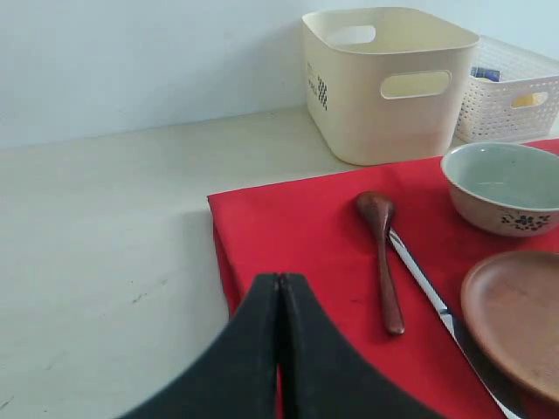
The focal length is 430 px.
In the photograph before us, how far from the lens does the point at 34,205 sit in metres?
0.499

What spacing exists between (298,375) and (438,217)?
395 millimetres

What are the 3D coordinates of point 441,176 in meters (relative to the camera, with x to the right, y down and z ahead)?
(0.183, -0.015, 0.484)

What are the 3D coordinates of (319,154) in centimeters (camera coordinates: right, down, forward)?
(5.5, -4.7, 56.9)

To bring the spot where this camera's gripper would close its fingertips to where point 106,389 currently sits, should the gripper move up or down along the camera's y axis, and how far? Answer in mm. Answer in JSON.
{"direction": "down", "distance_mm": 107}

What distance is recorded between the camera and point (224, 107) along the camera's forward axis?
67.7cm

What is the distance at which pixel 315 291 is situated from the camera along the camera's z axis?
1.187 feet

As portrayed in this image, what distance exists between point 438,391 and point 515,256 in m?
0.148

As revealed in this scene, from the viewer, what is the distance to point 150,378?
30.8 cm

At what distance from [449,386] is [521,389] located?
0.045 meters

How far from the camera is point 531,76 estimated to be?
2.024 ft

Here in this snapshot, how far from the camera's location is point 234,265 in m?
0.371

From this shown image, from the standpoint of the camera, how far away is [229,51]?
63.2 cm

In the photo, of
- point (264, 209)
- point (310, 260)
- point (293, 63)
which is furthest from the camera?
point (293, 63)

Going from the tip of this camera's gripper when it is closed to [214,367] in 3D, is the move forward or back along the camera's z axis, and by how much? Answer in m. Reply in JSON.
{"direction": "back", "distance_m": 0.047}

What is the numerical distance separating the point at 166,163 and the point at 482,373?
426 mm

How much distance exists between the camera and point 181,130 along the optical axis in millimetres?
654

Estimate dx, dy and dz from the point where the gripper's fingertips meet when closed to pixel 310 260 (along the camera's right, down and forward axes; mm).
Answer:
(28, 32, 271)

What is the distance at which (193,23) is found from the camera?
0.598 metres

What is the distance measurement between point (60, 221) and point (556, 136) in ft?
2.063

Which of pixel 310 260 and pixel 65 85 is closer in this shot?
pixel 310 260

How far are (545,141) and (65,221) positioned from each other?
0.569 meters

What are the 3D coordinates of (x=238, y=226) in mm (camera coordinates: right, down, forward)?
(-39, 36, 422)

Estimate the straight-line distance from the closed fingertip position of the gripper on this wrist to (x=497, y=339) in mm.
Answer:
257

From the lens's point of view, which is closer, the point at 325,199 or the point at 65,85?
the point at 325,199

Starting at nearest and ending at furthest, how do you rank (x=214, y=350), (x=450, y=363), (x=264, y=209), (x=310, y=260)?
(x=214, y=350)
(x=450, y=363)
(x=310, y=260)
(x=264, y=209)
